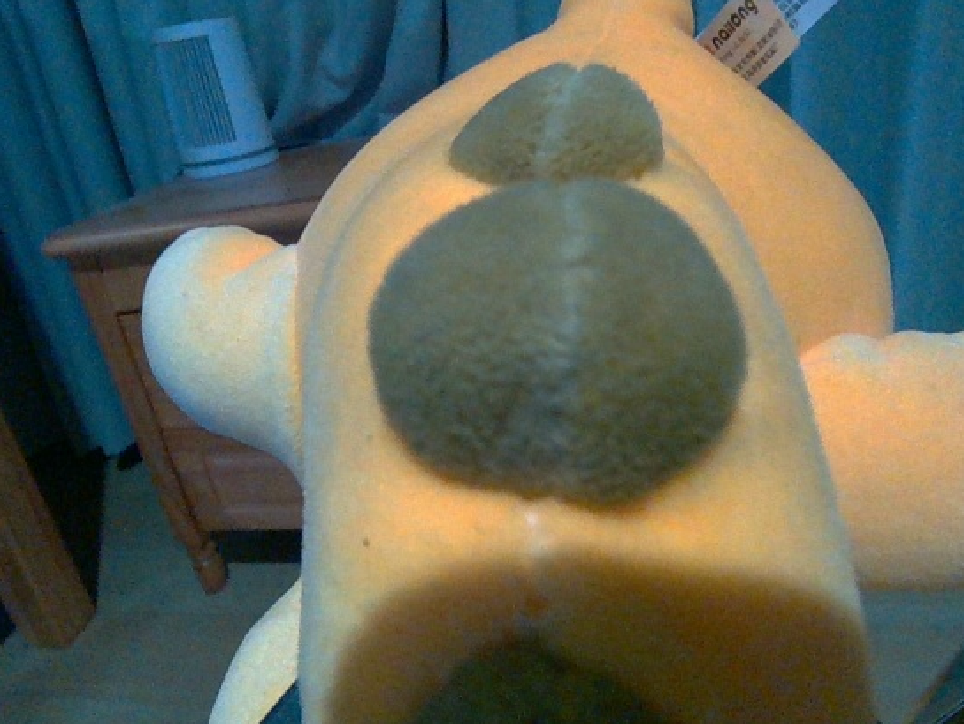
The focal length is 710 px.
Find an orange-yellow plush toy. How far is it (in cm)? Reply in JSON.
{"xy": [572, 356], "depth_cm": 5.7}
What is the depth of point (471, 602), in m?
0.061
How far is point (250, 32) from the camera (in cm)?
91.7
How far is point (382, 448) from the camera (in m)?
0.066
